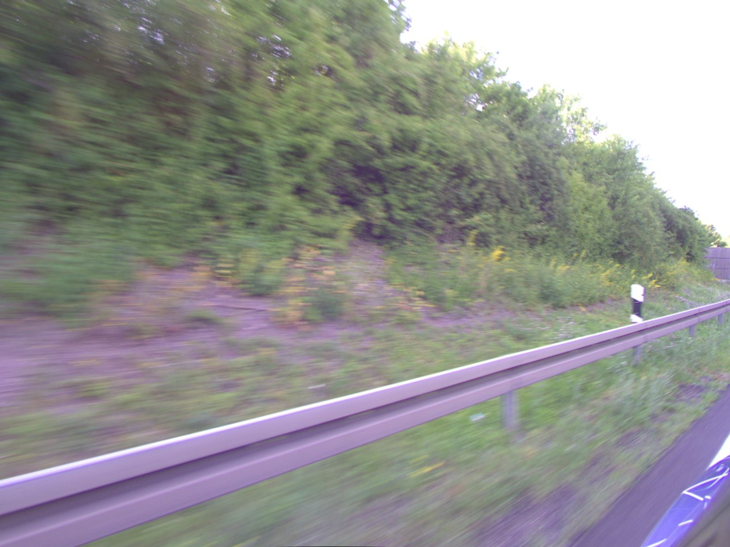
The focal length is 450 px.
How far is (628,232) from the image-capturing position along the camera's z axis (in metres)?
19.6

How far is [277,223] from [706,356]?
301 inches

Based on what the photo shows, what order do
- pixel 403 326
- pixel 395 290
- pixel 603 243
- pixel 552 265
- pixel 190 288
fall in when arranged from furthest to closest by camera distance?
pixel 603 243 > pixel 552 265 > pixel 395 290 > pixel 403 326 > pixel 190 288

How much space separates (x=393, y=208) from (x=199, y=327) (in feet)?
19.8

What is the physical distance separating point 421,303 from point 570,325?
3.44 m

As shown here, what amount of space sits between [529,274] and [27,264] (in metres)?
10.6

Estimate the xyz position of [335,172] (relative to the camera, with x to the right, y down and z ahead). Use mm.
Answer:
(-633, -2032, 9358)

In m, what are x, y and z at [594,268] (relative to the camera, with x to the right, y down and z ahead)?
(8.03, -0.18, 16.52)

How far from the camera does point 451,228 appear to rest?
11923 millimetres

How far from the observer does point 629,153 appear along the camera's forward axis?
81.2ft

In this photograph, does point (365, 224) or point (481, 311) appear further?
point (365, 224)

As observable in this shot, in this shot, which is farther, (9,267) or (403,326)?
(403,326)

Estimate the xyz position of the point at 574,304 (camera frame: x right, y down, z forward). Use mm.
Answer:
(5566, 791, 12540)

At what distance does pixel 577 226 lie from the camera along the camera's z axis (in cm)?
1692

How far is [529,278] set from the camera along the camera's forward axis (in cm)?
1184

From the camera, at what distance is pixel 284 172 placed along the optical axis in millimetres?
8033

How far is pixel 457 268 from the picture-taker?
31.1 ft

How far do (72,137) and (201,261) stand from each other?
216cm

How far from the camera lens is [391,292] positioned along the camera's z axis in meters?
8.14

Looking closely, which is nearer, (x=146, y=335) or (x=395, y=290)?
(x=146, y=335)

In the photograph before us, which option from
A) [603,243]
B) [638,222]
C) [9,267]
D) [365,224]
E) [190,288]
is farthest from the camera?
[638,222]

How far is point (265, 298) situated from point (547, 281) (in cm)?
801

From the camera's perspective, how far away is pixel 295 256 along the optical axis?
25.6 feet
